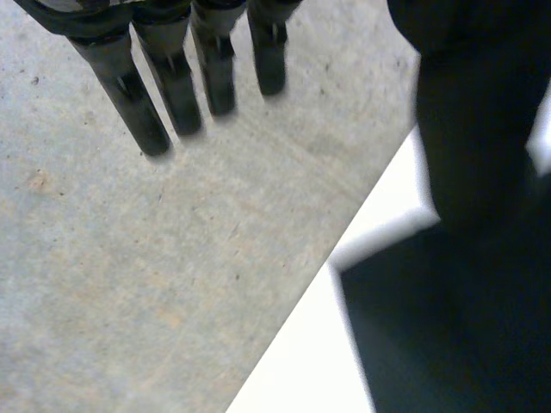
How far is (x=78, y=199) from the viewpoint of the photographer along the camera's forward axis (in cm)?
51.7

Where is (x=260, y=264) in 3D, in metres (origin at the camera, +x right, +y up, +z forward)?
(-0.025, -0.086, 0.526)

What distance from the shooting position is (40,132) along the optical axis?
517mm

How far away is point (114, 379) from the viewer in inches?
20.02

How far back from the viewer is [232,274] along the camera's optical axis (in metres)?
0.52

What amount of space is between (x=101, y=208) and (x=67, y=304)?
15.4 centimetres

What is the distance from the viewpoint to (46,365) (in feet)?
1.66

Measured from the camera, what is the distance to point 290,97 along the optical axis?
0.54 meters

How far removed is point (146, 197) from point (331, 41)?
0.39 m

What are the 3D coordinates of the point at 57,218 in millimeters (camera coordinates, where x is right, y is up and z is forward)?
(-336, -13, 514)

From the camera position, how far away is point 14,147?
514 millimetres

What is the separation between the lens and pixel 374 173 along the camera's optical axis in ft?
1.77

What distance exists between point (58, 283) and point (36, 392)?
0.17 metres

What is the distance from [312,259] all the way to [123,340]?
0.31 m
